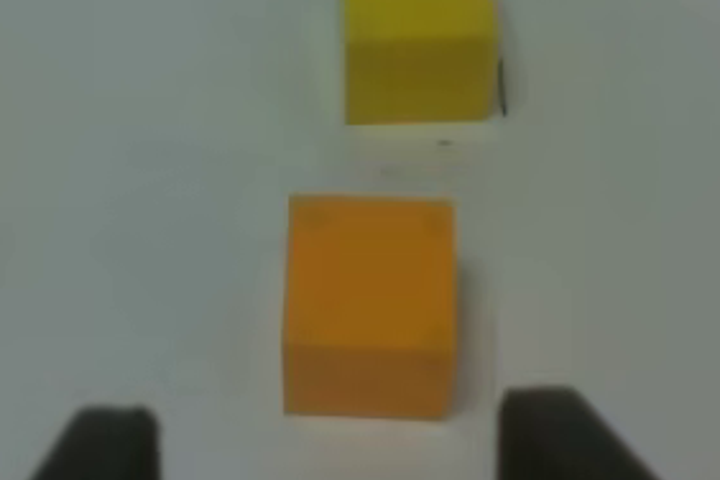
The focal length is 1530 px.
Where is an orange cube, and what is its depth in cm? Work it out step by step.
Location: (374, 300)
Edges: (366, 418), (376, 198)
Size in pixels = √((376 − 366)² + (418 − 198)²) = 220 px
Actual size ≈ 5.4 cm
Depth = focal length × actual size ÷ size in pixels = 1530 × 5.4 ÷ 220 = 37.6 cm
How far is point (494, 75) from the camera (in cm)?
41.9
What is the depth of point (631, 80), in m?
0.443
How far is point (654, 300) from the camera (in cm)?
40.0
